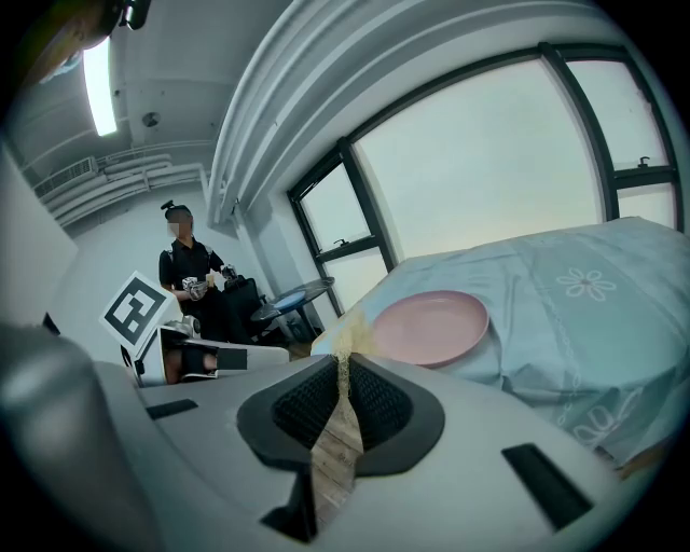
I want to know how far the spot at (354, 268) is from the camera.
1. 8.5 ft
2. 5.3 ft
2.

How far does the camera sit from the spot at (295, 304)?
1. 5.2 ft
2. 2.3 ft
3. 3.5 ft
3.

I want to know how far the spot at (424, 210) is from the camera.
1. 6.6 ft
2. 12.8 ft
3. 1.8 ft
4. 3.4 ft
4.

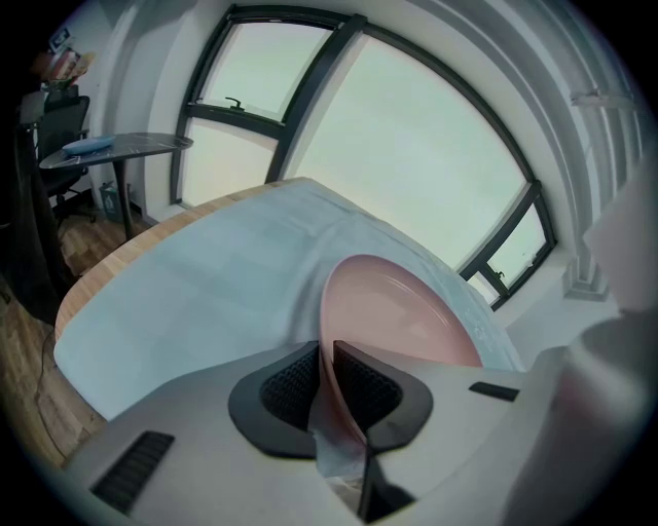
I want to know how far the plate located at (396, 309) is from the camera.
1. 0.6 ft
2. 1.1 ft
1.

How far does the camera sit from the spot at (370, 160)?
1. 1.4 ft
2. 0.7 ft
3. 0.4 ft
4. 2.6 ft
4.

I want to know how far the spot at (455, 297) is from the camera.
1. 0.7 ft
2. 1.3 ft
2.

